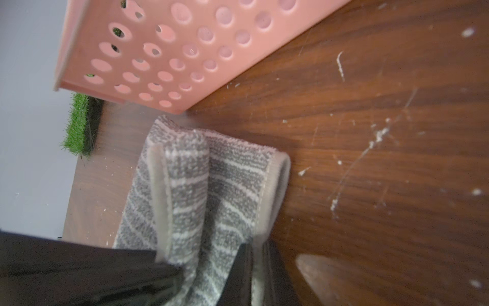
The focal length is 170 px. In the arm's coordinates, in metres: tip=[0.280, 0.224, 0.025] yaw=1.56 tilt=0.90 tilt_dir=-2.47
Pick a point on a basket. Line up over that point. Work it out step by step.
Basket: at (170, 47)
Spot straight below the gripper: (262, 246)
Gap right in the picture ≈ -0.027 m
Gap up in the picture ≈ 0.108 m
Picture right, in the arm's axes = (cos(yaw), sin(yaw)) = (cos(1.56), sin(1.56)) = (0.011, 1.000)
Picture up, in the arm's axes = (-sin(yaw), cos(yaw)) = (-1.000, 0.011)
Move = gap right × picture right + gap up × picture up = -0.027 × (0.011, 1.000) + 0.108 × (-1.000, 0.011) = (-0.108, -0.026) m
Goal = tip + move = (0.280, 0.224) + (-0.108, -0.026) = (0.172, 0.198) m
Length of the move = √((-0.108)² + (-0.026)²) = 0.111 m
Lined up to begin with (within 0.02 m)? 0.111 ≥ 0.02, so no
